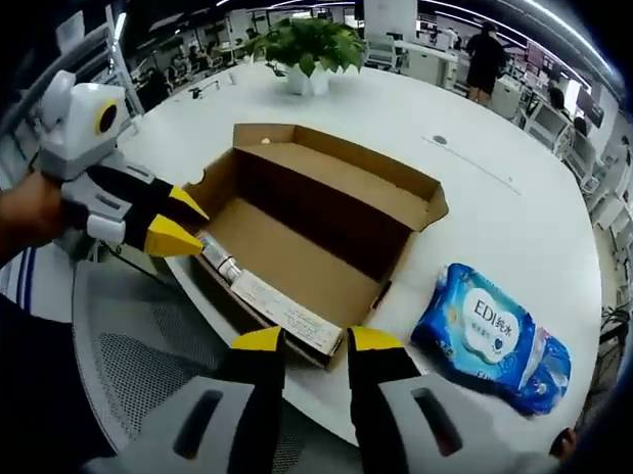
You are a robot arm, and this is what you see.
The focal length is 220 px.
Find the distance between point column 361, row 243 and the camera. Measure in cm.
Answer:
26.5 cm
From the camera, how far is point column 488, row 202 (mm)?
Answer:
321 mm
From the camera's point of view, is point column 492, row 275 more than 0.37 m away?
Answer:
No
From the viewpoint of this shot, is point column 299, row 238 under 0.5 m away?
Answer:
Yes
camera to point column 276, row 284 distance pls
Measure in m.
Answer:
0.270 m
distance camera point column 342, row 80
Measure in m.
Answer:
0.715 m
